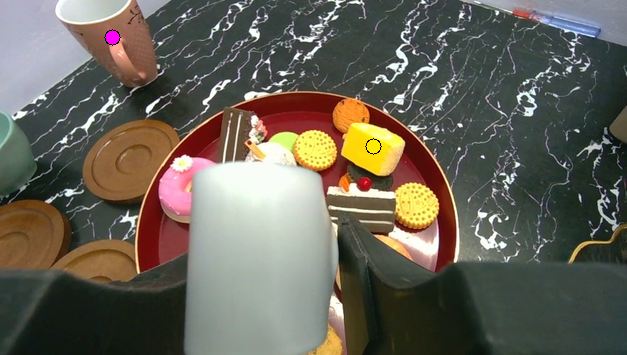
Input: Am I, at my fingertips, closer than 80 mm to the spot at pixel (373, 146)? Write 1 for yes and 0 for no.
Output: 0
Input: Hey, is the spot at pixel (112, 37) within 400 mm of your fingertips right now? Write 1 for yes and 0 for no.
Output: 1
